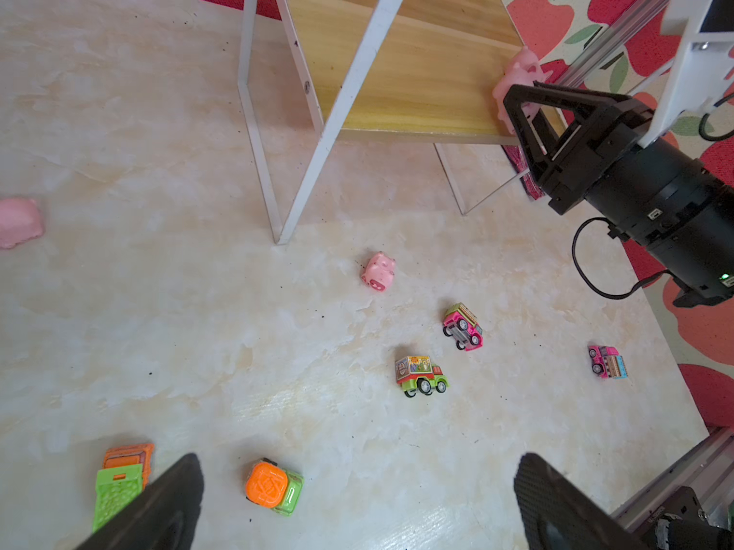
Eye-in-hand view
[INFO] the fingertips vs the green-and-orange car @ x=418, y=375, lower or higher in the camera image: lower
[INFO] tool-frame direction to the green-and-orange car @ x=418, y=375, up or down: down
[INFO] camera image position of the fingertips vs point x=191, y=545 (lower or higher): higher
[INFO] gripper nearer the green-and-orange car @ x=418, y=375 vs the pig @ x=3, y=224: the green-and-orange car
